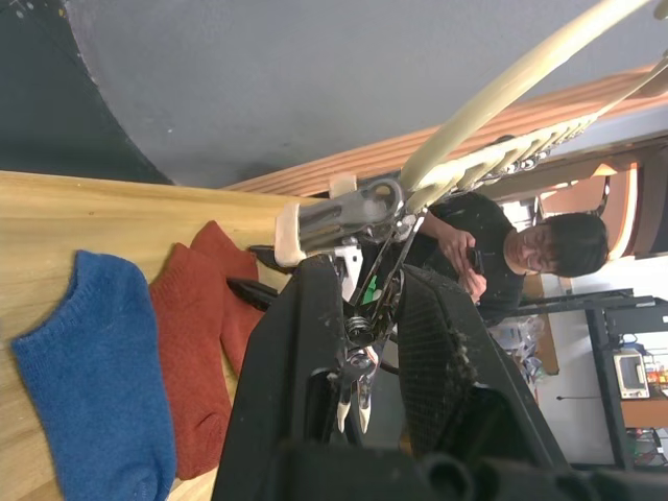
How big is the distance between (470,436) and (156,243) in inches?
13.64

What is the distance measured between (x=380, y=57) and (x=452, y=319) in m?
0.748

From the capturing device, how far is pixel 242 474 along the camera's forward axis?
5.5cm

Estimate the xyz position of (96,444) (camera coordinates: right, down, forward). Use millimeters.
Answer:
(-152, 125, 261)

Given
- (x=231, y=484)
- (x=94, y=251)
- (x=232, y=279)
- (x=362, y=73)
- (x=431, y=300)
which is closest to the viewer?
(x=231, y=484)

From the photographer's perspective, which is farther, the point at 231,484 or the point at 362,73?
the point at 362,73

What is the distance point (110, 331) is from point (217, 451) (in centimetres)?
13.7

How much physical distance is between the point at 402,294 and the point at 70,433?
259 mm

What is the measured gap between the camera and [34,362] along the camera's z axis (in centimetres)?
24.6

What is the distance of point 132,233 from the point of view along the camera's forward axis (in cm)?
34.1

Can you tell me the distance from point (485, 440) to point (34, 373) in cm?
27.6

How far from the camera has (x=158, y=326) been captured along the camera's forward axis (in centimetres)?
33.2

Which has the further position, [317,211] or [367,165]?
[367,165]

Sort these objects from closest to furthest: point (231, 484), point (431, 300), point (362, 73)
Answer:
point (231, 484) < point (431, 300) < point (362, 73)

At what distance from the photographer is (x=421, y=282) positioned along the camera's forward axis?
0.282 ft

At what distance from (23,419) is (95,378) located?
43 mm

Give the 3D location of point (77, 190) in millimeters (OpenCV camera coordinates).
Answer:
(-192, -45, 307)

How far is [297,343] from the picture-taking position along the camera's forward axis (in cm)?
6.5

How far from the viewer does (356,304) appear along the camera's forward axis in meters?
0.109

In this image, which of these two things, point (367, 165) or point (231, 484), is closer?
point (231, 484)

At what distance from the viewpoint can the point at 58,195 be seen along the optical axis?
0.961 feet

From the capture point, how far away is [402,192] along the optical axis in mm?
101

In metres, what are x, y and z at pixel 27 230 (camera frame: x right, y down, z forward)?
(-0.201, -0.013, 0.268)
